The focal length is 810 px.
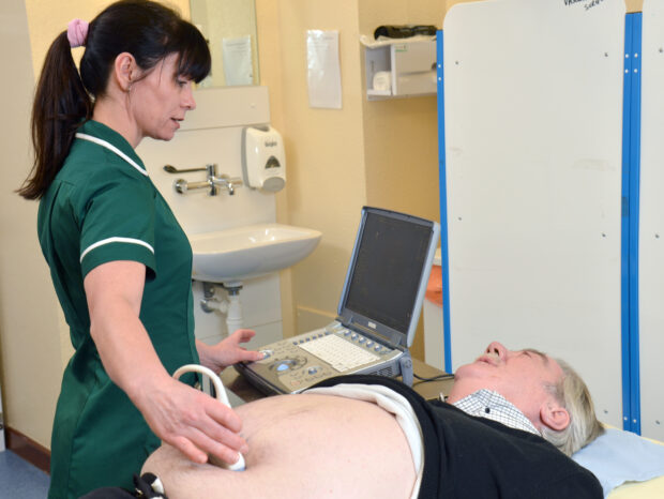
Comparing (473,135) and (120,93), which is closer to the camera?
(120,93)

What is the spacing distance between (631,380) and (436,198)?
1.49m

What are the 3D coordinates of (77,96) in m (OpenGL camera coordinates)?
(-0.46, 0.28, -1.46)

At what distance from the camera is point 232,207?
3.39 meters

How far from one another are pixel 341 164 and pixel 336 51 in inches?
17.6

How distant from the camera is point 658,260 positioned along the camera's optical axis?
2.05m

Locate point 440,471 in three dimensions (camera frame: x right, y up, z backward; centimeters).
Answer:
(15, -32, -115)

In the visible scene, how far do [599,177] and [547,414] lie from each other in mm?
861

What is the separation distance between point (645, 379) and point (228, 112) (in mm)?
1939

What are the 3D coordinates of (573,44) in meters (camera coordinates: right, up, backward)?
(0.64, 0.55, -2.16)

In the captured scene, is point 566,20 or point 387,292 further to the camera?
point 566,20

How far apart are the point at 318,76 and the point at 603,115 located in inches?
57.5

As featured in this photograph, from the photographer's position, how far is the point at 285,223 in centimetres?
366

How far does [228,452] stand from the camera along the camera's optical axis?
105 centimetres

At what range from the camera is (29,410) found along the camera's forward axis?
3264mm

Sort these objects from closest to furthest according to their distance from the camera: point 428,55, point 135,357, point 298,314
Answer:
point 135,357 < point 428,55 < point 298,314

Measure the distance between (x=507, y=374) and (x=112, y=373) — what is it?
2.70 feet

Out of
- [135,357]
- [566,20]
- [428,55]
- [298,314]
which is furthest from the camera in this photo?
[298,314]

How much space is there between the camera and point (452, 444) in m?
1.18

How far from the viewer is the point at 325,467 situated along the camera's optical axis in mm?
1104

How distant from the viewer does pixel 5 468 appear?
3258 millimetres

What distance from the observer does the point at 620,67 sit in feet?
6.77

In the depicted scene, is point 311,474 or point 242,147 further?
point 242,147
